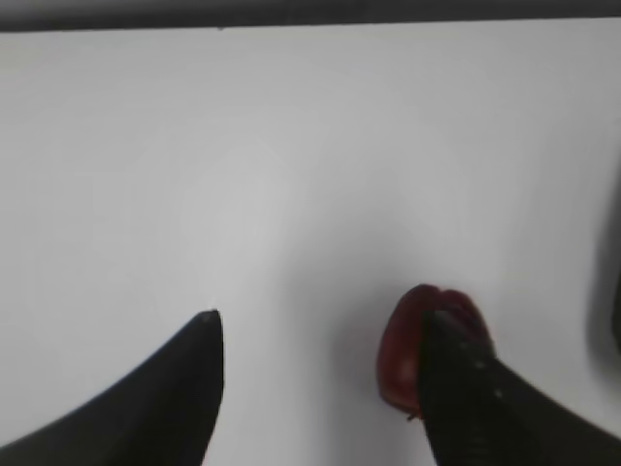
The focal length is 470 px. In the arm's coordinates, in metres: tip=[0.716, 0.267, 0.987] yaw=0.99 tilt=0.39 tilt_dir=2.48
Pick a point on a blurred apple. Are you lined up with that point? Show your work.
Blurred apple: pixel (408, 340)
Where the gripper would land: (306, 276)
Gap right in the image ~ 0.060 m
Gap up in the image ~ -0.033 m
Image right, in the arm's axes = (cos(yaw), sin(yaw)) = (cos(0.99), sin(0.99)) = (0.549, 0.836)
Image up, in the arm's axes = (-sin(yaw), cos(yaw)) = (-0.836, 0.549)
Move = gap right * image right + gap up * image up = 0.060 * (0.549, 0.836) + (-0.033) * (-0.836, 0.549) = (0.061, 0.032) m
New position = tip + move = (0.716, 0.267) + (0.061, 0.032) = (0.777, 0.299) m
Length of the move = sqrt(0.061**2 + 0.032**2) = 0.069 m
Lined up (within 0.02 m)? 0.069 >= 0.02, so no
